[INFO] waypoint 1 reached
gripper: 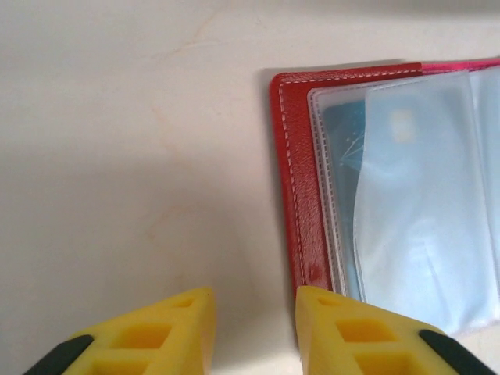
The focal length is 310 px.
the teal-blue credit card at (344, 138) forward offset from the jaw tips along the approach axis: 3.7 centimetres
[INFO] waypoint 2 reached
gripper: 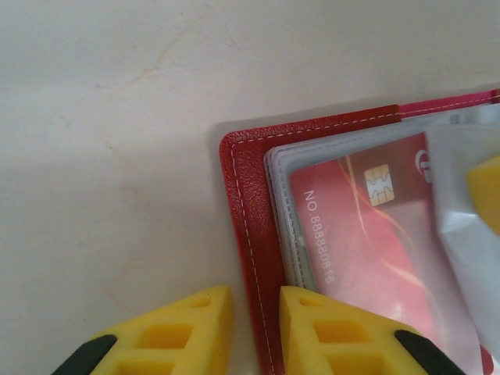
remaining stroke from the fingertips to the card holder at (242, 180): 1.2 centimetres
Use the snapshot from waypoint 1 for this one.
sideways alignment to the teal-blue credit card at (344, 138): right by 3.2 centimetres
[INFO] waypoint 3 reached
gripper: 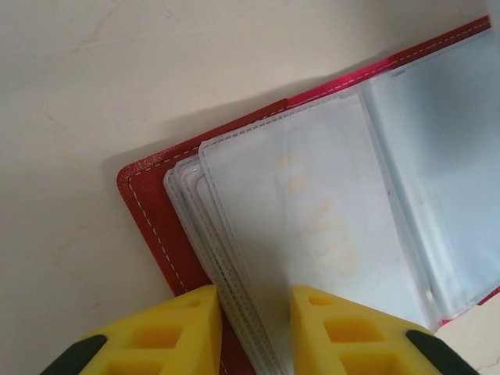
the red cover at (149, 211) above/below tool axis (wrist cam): up by 2.7 centimetres
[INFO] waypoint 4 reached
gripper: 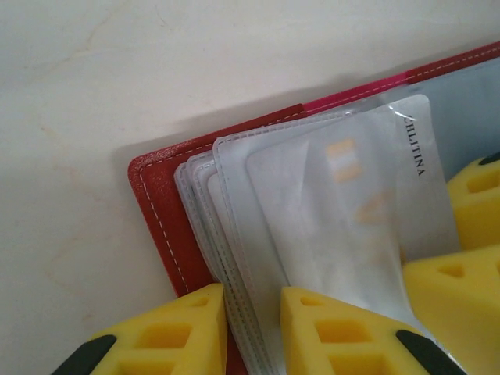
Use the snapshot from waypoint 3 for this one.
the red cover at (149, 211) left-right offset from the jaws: left by 3.1 centimetres
